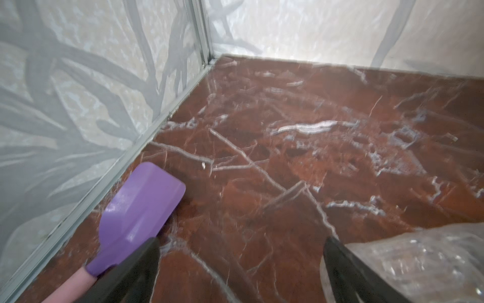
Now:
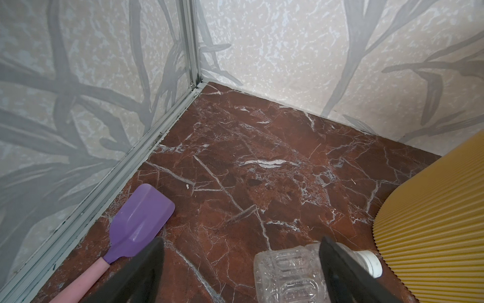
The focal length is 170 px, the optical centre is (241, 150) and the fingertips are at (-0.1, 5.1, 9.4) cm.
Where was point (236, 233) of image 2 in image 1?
[280, 223]
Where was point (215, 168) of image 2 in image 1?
[239, 140]
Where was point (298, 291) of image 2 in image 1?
out of view
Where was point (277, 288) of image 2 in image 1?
out of view
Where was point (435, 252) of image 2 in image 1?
out of view
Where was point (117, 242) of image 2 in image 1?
[109, 244]
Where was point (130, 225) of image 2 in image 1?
[129, 218]
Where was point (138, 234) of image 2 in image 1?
[138, 231]
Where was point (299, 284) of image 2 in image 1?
out of view
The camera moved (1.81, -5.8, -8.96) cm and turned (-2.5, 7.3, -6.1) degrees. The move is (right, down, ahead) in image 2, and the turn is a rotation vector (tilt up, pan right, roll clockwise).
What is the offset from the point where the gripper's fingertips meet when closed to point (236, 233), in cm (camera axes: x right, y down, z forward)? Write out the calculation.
In image 1: (280, 223)
Lens distortion: small, but non-square pixels can throw off triangulation
Depth by eye ≈ 26.7 cm
Right of the camera ≈ -0.8 cm
Down from the camera ≈ 12.1 cm
From the fingertips = (right, down, depth) - fingertips = (-0.8, 12.1, 26.7) - (-0.1, 5.1, 9.4) = (-0.7, 7.0, 17.3) cm
Is that point where the fingertips would close? no
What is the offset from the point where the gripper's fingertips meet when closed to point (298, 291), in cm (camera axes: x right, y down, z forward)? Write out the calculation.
In image 1: out of view, so can't triangulate
Depth by eye ≈ 19.3 cm
Right of the camera ≈ 6.5 cm
Down from the camera ≈ 14.9 cm
From the fingertips = (right, down, depth) - fingertips = (6.5, 14.9, 19.3) - (-0.1, 5.1, 9.4) = (6.6, 9.8, 9.9) cm
Is that point where the fingertips would close? no
